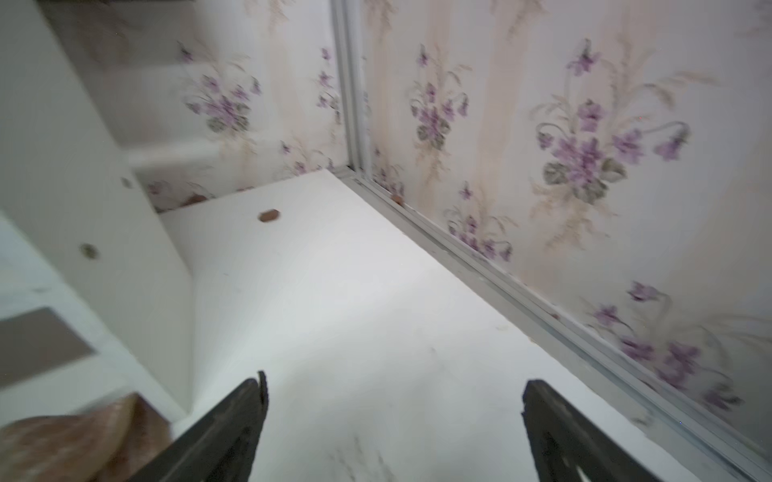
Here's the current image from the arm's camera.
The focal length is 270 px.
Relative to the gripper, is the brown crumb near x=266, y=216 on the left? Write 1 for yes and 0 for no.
1
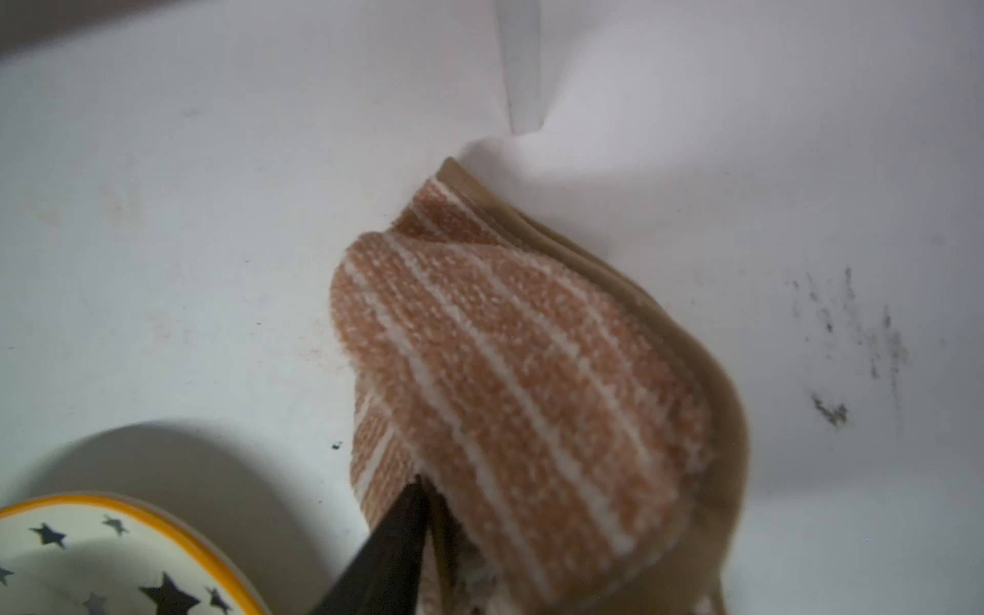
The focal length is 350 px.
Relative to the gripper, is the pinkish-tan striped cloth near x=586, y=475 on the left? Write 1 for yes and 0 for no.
0
